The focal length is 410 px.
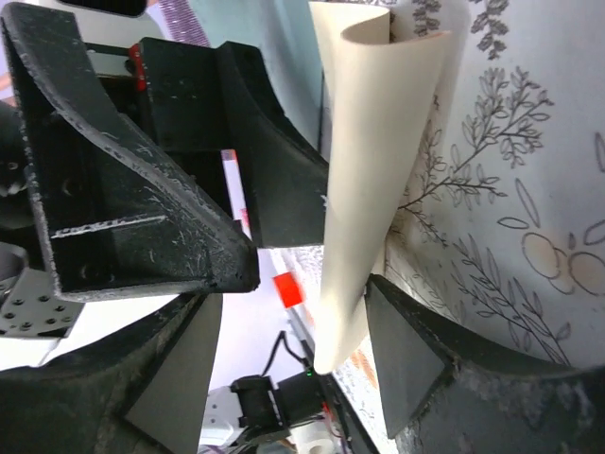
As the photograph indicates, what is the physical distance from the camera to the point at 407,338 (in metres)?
0.09

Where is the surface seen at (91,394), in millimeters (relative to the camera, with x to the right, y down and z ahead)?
(-29, 23, 55)

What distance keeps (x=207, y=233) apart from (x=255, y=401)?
508mm

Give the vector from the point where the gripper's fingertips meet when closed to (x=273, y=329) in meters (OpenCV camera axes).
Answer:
(-0.061, 0.208, 0.756)

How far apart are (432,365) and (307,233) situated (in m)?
0.10

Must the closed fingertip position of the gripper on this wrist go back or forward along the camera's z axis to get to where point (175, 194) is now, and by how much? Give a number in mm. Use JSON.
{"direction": "back", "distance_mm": 35}

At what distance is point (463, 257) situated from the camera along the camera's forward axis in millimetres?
108

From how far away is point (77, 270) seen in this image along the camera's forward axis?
139mm

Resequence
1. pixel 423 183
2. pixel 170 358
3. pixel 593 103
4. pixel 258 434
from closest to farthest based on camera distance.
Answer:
pixel 593 103, pixel 170 358, pixel 423 183, pixel 258 434

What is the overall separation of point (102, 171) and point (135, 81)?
0.06m

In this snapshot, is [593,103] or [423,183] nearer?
[593,103]

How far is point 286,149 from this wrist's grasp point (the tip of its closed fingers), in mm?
56

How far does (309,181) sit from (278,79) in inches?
3.77

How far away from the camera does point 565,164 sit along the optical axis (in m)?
0.07

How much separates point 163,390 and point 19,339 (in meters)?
0.23

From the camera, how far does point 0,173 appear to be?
0.627 ft

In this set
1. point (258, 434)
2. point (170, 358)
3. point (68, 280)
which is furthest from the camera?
point (258, 434)

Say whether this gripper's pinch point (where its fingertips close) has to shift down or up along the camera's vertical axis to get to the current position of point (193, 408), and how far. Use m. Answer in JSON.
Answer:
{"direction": "down", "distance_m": 0.027}

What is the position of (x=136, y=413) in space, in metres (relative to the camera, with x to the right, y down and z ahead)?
(-0.029, 0.032, 0.069)

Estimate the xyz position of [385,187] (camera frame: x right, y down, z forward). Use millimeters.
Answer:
(22, -10, 109)

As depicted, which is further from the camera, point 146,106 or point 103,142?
point 146,106

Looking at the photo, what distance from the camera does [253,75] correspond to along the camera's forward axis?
0.632 ft

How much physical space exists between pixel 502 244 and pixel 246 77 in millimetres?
140

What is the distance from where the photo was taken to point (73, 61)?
0.14 metres

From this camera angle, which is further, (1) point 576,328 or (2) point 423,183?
(2) point 423,183

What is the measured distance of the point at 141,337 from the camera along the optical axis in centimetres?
8.6

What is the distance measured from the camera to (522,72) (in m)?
0.07
